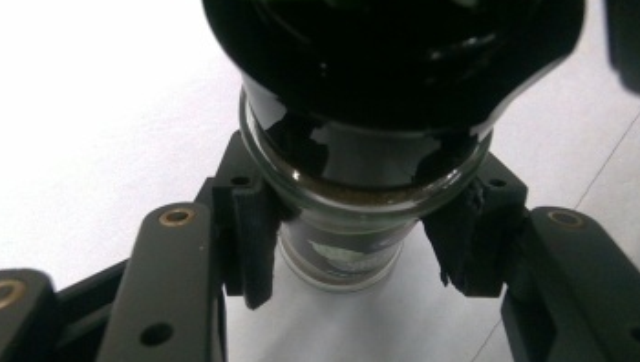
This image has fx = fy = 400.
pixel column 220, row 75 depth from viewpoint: 16.6 cm
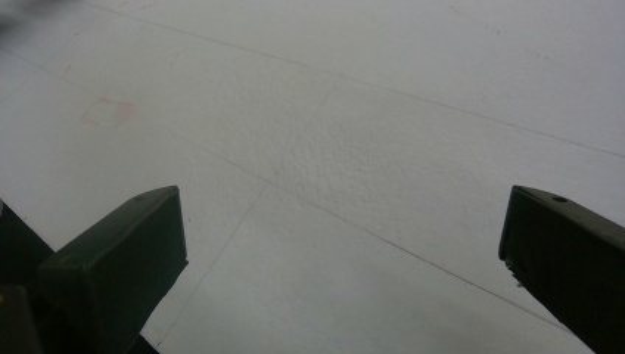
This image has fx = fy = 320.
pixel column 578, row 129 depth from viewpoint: 17.3 cm
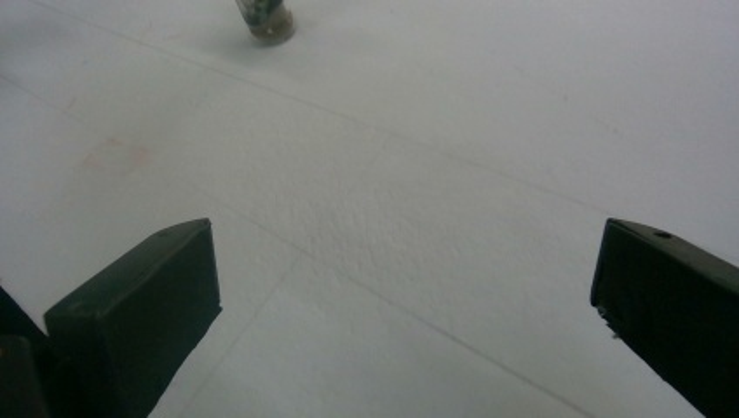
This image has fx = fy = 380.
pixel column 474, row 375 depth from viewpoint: 16.1 cm
